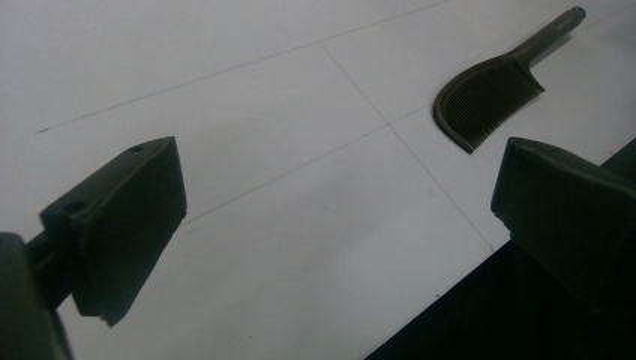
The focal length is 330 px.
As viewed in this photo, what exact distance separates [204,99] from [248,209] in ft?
0.28

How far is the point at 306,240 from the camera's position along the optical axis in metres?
0.18

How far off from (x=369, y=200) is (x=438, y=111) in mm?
94

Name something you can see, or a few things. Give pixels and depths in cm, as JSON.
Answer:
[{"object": "comb", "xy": [491, 93], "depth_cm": 25.6}]

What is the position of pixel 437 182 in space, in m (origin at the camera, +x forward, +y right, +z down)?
(0.217, 0.080, 0.001)

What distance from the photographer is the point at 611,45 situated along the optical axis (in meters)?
0.33

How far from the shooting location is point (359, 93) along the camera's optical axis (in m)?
0.24

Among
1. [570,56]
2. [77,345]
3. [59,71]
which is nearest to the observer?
[77,345]

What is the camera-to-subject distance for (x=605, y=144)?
0.857 feet

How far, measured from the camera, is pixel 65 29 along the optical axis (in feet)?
0.74

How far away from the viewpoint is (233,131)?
209mm

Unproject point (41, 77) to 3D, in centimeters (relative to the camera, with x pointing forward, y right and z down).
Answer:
(20.4, -17.5, -6.5)

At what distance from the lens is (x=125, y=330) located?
0.488ft

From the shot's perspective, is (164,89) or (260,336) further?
(164,89)

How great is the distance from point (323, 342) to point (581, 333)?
147mm

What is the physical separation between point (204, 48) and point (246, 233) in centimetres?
14.6

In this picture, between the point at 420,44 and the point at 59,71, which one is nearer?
the point at 59,71

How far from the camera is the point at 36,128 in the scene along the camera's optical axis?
0.615ft
